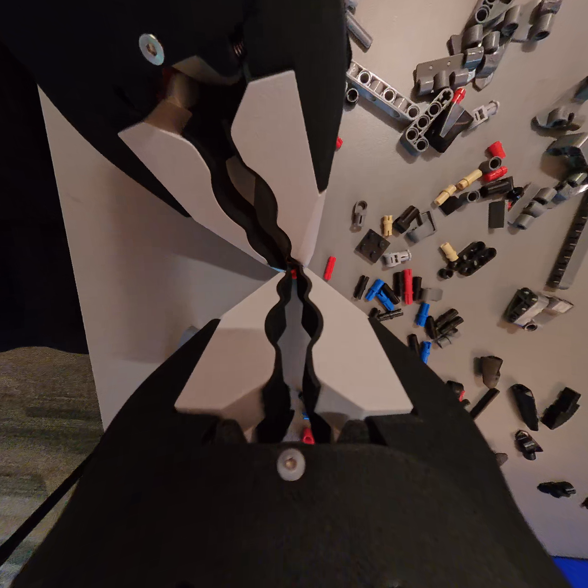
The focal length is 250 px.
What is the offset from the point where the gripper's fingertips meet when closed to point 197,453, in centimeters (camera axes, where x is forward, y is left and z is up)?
(-10.2, 2.0, -4.8)

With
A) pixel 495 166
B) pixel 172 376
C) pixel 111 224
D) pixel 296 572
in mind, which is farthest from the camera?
pixel 111 224

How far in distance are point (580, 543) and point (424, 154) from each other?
351 millimetres

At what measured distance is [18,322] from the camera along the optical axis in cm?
28.1

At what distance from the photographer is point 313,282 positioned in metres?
0.116

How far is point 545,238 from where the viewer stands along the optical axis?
15.5cm

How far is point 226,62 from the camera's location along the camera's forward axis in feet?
0.216

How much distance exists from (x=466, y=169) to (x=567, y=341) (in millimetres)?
140

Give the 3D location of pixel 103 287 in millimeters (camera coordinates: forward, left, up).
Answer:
(175, 135, 4)

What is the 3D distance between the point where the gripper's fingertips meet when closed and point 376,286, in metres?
0.055

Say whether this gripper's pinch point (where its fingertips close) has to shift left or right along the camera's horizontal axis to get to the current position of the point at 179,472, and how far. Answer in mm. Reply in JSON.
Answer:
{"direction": "left", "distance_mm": 23}

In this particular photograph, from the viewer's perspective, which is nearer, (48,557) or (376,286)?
(48,557)

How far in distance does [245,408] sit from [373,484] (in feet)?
0.113

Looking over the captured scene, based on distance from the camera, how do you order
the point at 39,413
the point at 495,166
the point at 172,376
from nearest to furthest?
the point at 172,376 < the point at 495,166 < the point at 39,413

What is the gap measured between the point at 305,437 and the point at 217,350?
149 mm

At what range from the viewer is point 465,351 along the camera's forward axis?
0.578ft

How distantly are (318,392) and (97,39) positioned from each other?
10.8 cm

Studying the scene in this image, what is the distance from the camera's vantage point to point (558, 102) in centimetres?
13.7

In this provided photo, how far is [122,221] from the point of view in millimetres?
163

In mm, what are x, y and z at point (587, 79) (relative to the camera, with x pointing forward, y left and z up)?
(129, -154, 112)

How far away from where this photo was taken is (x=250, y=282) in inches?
6.70

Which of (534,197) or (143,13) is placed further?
(534,197)

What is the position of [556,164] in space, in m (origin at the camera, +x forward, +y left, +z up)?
(0.145, -0.155, 0.076)

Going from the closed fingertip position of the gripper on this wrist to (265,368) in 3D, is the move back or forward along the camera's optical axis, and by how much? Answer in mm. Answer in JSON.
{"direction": "back", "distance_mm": 78}

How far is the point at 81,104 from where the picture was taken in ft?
0.253

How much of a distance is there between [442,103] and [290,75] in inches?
4.53
